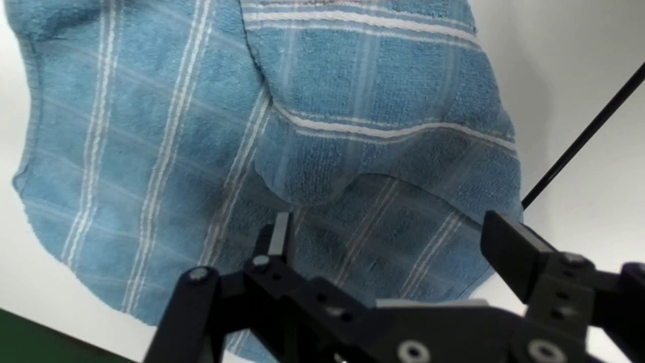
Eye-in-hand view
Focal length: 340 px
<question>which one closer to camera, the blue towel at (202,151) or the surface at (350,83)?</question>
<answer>the surface at (350,83)</answer>
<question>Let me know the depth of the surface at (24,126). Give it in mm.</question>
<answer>around 285mm</answer>
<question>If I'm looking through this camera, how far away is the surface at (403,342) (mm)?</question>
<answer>around 75mm</answer>
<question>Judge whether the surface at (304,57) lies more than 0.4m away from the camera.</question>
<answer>nope</answer>
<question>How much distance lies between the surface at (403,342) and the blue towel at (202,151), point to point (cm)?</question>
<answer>around 23.3cm</answer>
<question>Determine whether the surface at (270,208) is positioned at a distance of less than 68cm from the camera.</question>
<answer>yep</answer>
